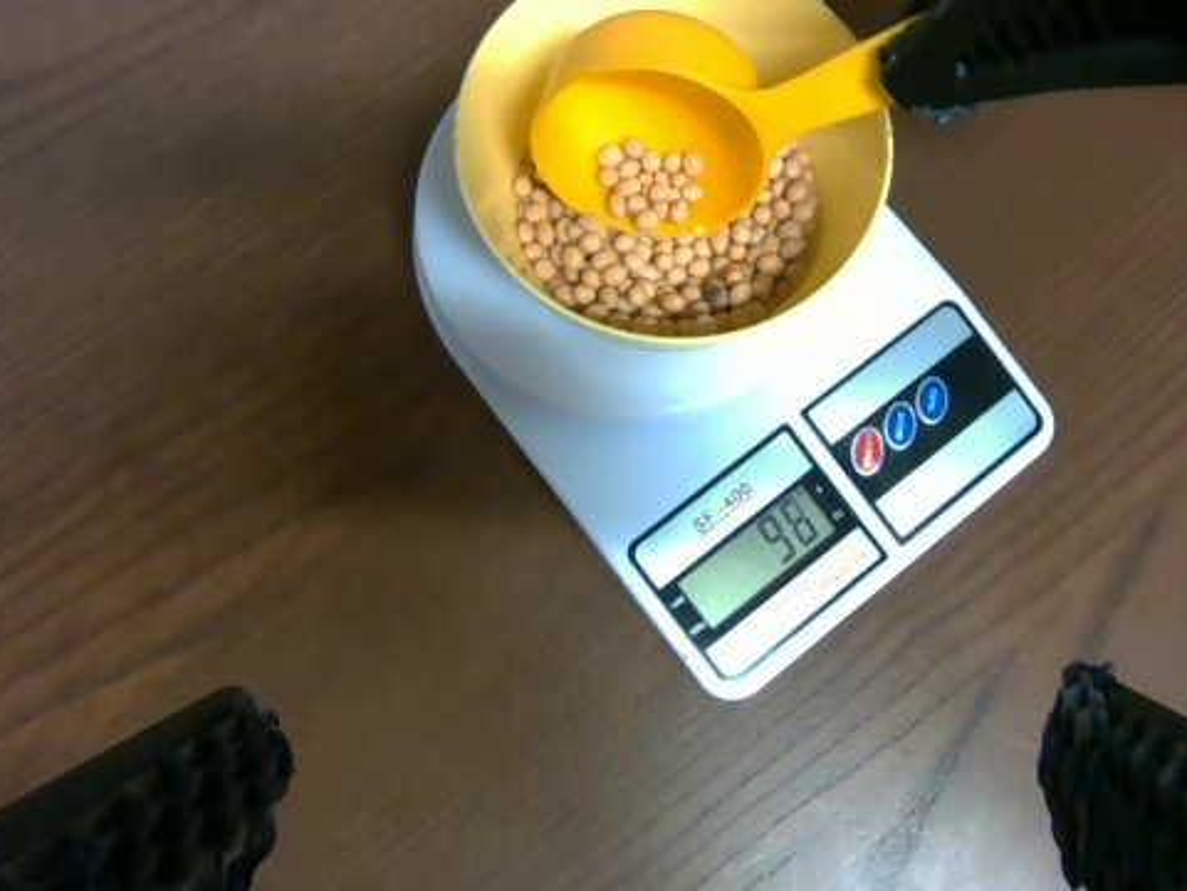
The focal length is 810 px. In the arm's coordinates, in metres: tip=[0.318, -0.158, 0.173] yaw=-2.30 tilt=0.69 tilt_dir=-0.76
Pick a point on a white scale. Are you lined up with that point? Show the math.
White scale: at (765, 466)
Where the gripper would land, going straight down: (645, 673)
Gap right in the picture ≈ 0.038 m
Gap up in the picture ≈ 0.067 m
Picture right, in the arm's axes = (cos(yaw), sin(yaw)) = (cos(-2.30), sin(-2.30)) = (-0.666, -0.746)
Picture up, in the arm's axes = (-sin(yaw), cos(yaw)) = (0.746, -0.666)
Move = gap right × picture right + gap up × picture up = 0.038 × (-0.666, -0.746) + 0.067 × (0.746, -0.666) = (0.025, -0.073) m
Goal = tip + move = (0.318, -0.158) + (0.025, -0.073) = (0.343, -0.231) m
Distance to move = √(0.025² + (-0.073)²) = 0.077 m
Lined up (within 0.02 m)? 0.077 ≥ 0.02, so no
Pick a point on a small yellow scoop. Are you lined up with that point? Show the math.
Small yellow scoop: at (654, 77)
Where the gripper would land, going straight down: (645, 673)
Gap right in the picture ≈ -0.001 m
Gap up in the picture ≈ 0.145 m
Picture right, in the arm's axes = (cos(yaw), sin(yaw)) = (cos(-2.30), sin(-2.30)) = (-0.666, -0.746)
Picture up, in the arm's axes = (-sin(yaw), cos(yaw)) = (0.746, -0.666)
Move = gap right × picture right + gap up × picture up = -0.001 × (-0.666, -0.746) + 0.145 × (0.746, -0.666) = (0.109, -0.096) m
Goal = tip + move = (0.318, -0.158) + (0.109, -0.096) = (0.427, -0.254) m
Distance to move = √(0.109² + (-0.096)²) = 0.145 m
Lined up (within 0.02 m)? 0.145 ≥ 0.02, so no
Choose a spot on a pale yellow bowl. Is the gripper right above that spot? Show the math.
Pale yellow bowl: at (500, 73)
Where the gripper would land, going straight down: (645, 673)
Gap right in the picture ≈ -0.044 m
Gap up in the picture ≈ 0.165 m
Picture right, in the arm's axes = (cos(yaw), sin(yaw)) = (cos(-2.30), sin(-2.30)) = (-0.666, -0.746)
Picture up, in the arm's axes = (-sin(yaw), cos(yaw)) = (0.746, -0.666)
Move = gap right × picture right + gap up × picture up = -0.044 × (-0.666, -0.746) + 0.165 × (0.746, -0.666) = (0.152, -0.077) m
Goal = tip + move = (0.318, -0.158) + (0.152, -0.077) = (0.470, -0.235) m
Distance to move = √(0.152² + (-0.077)²) = 0.170 m
Lined up (within 0.02 m)? 0.170 ≥ 0.02, so no
